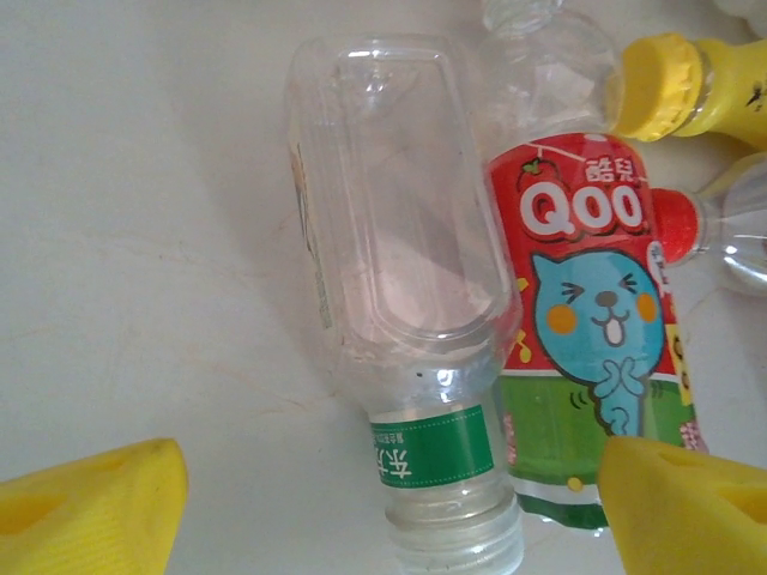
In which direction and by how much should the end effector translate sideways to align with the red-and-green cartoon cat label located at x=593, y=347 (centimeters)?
6.1 cm right to line up with the red-and-green cartoon cat label located at x=593, y=347.

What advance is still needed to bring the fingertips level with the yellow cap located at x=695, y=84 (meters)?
0.143 m ahead.

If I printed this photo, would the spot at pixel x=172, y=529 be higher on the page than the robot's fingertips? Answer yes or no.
No.

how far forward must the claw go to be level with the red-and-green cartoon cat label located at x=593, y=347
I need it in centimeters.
Estimated 5.0 cm.

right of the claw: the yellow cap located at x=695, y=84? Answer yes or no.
Yes

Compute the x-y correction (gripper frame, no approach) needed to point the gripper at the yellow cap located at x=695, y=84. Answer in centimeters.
To line the gripper up with the yellow cap located at x=695, y=84 in its own frame, it should move 12.7 cm right and 6.4 cm up.

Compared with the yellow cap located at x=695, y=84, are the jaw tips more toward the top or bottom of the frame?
The jaw tips are nearer the bottom of the frame than the yellow cap located at x=695, y=84.

